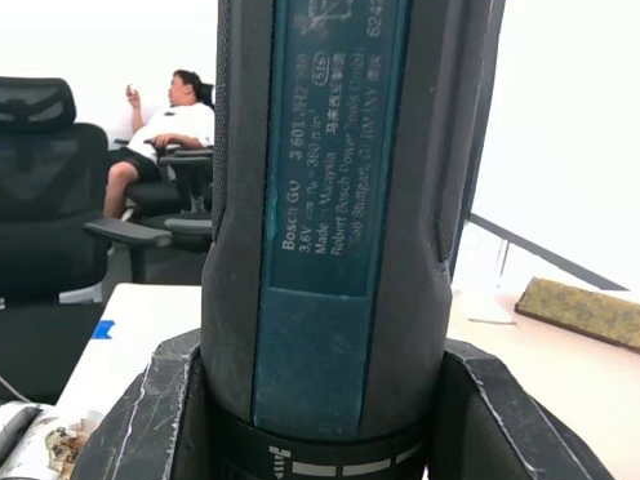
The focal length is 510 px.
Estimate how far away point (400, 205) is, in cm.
6.2
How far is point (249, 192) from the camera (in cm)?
6.4
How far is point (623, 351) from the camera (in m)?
0.546
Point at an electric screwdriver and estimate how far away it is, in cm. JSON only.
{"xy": [347, 88], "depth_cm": 5.9}
